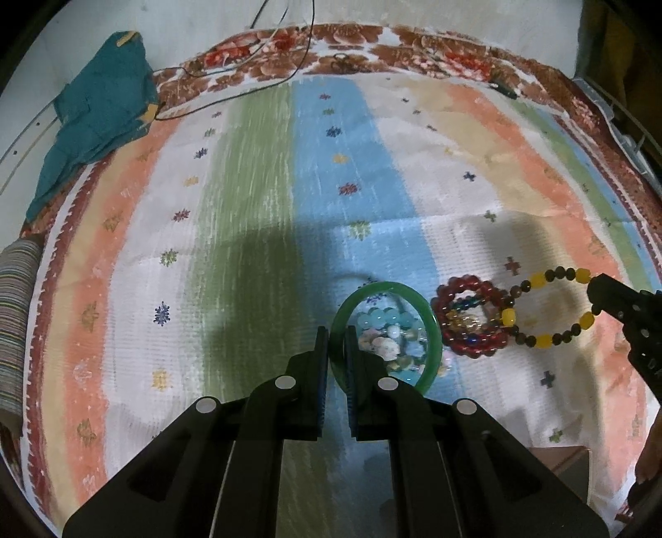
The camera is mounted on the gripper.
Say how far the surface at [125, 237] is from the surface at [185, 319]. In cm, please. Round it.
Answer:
about 16 cm
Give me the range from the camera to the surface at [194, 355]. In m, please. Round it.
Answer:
about 0.17 m
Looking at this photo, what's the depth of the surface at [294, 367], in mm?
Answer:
about 89 mm
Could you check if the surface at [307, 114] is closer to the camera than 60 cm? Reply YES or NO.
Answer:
YES
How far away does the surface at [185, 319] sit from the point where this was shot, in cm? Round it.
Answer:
about 19 cm
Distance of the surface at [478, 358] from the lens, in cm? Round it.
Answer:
about 17 cm
